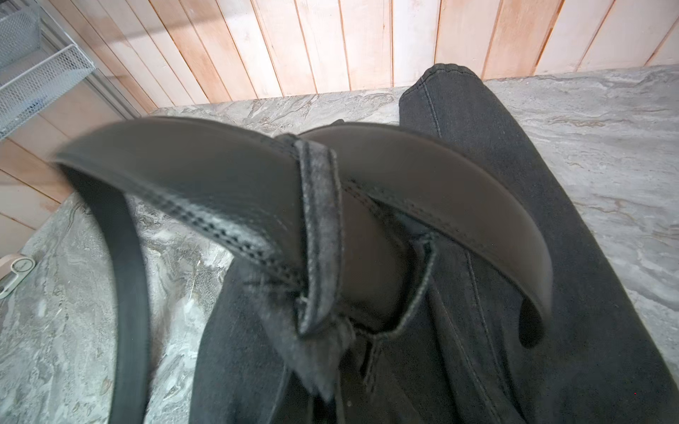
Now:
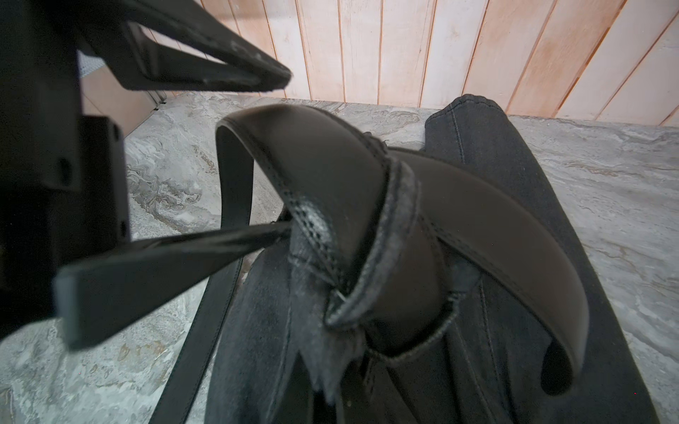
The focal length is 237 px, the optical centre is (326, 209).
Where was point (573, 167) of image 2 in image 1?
[557, 123]
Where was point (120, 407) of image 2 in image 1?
out of view
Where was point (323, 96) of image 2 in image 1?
[294, 90]
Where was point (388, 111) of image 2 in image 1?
[361, 96]
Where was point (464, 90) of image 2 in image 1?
[435, 61]
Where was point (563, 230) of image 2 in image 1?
[551, 190]
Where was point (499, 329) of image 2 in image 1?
[492, 307]
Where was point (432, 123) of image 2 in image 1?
[405, 100]
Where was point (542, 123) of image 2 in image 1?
[521, 83]
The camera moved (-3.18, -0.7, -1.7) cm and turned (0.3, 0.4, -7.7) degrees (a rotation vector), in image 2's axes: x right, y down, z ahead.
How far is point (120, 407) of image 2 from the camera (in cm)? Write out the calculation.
Same point in image 1: out of view, so can't triangulate
Estimated depth ≈ 24.9 cm
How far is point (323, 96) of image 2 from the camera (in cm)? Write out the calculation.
Same point in image 1: (294, 90)
Lens distortion: small, but non-square pixels can throw off triangulation
Estimated depth ≈ 51.0 cm
